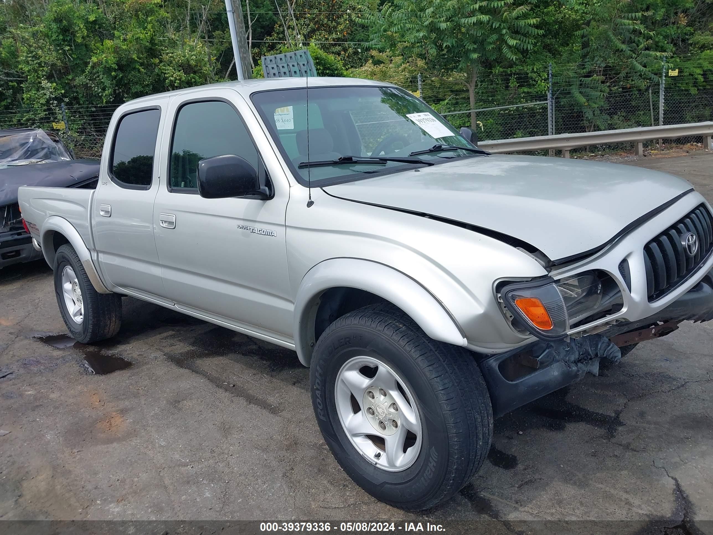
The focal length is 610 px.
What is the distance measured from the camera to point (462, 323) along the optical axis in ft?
7.60

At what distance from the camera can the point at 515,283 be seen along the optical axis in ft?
7.54

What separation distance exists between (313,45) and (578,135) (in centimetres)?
974

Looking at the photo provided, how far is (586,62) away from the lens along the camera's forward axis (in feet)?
47.0

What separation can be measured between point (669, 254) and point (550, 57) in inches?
496

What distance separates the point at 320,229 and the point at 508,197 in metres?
0.89

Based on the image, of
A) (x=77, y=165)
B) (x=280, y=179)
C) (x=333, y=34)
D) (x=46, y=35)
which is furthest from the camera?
(x=333, y=34)

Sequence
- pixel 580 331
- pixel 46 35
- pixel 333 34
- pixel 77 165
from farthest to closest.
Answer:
pixel 333 34 > pixel 46 35 > pixel 77 165 > pixel 580 331

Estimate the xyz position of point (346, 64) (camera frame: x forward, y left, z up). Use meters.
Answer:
(22.56, 0.35, 7.53)

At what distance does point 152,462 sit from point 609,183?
282 cm

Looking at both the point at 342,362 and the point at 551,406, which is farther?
the point at 551,406

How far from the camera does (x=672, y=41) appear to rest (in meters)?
15.8

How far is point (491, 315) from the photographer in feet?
7.50

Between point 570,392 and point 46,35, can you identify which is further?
point 46,35

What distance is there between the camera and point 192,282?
385 cm

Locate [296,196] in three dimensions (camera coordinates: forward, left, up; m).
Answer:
(3.12, 0.31, 0.37)

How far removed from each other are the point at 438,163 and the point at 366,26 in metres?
21.8

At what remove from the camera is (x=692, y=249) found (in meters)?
2.87

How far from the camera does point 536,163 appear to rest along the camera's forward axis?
3.47m

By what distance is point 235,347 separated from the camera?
4.95m

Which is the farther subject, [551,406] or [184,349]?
[184,349]

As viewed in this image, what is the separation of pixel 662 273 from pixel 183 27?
25485 mm

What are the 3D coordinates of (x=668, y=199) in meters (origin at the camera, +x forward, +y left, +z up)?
(2.96, -1.52, 0.33)
